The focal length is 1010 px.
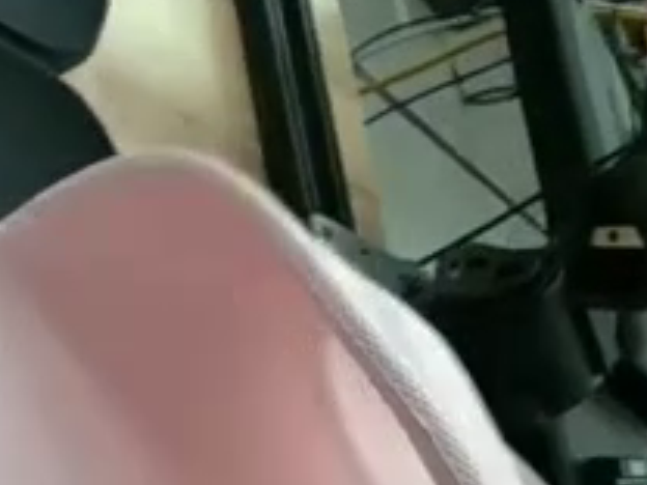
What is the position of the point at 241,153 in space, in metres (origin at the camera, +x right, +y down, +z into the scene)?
(-0.044, -0.048, 0.578)

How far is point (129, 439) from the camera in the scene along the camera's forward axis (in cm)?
16.1

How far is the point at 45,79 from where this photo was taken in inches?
11.17

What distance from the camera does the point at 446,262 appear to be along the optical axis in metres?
0.540

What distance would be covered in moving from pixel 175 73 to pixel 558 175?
1.489 ft

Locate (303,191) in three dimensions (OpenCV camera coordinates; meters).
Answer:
(-0.010, -0.028, 0.594)

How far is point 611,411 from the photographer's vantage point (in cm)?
90.6

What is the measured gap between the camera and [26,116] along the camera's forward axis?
0.276 meters

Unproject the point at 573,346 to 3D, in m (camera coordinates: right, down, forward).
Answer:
(0.128, 0.053, 0.505)

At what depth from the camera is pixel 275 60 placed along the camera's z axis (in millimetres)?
620

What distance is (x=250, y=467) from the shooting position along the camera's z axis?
0.154 metres

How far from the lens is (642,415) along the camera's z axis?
3.225ft

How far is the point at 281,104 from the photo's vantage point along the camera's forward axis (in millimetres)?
611
